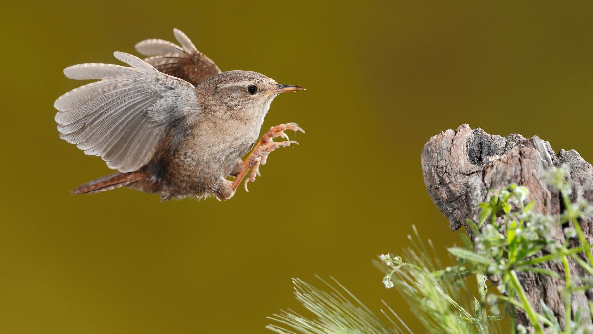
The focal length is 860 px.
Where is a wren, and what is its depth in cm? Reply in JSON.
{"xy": [171, 121], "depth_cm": 29.4}
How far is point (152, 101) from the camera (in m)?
0.286
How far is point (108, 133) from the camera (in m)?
0.284
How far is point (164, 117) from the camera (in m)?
0.291
